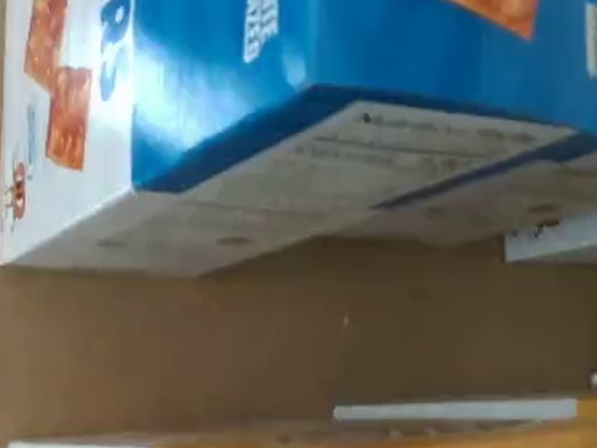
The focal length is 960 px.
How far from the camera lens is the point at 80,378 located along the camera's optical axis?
33.2 cm

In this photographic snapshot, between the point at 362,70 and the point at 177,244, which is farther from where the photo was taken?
the point at 177,244

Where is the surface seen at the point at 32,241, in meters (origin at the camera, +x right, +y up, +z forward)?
(-0.080, -0.005, 0.287)

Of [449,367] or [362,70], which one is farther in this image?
[449,367]

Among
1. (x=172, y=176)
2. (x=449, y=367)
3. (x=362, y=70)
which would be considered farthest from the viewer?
(x=449, y=367)

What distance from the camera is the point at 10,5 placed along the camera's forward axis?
334mm

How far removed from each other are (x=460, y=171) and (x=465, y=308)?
22.4 cm

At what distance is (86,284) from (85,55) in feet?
0.37

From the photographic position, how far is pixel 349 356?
1.277ft

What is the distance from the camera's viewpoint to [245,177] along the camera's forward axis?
8.02 inches

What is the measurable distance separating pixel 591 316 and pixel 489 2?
0.33m

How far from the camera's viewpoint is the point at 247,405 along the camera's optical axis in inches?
14.27

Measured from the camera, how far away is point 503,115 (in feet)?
0.54

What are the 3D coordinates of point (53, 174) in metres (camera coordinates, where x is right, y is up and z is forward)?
(-0.069, 0.014, 0.270)

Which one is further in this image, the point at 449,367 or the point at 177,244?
the point at 449,367

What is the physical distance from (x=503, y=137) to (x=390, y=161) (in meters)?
0.03

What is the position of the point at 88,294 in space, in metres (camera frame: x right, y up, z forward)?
(-0.075, -0.025, 0.338)

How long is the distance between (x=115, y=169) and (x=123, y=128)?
1.0 cm

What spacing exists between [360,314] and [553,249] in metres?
0.09

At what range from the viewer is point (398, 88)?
150 mm

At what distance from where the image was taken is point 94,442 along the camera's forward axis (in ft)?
0.86

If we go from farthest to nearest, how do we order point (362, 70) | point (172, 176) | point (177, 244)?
point (177, 244), point (172, 176), point (362, 70)

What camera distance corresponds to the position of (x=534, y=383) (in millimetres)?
434
